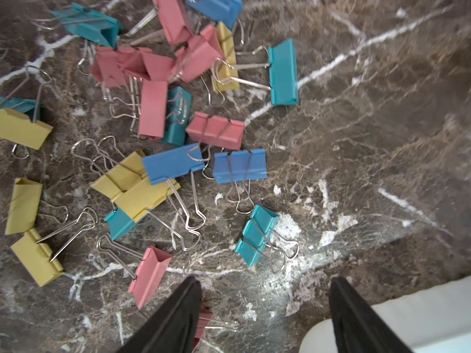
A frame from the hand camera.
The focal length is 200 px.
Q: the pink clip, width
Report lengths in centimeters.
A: The pink clip is roughly 2.8 cm across.
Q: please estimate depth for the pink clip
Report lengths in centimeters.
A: Along the camera's viewing axis, the pink clip is 19.8 cm out.
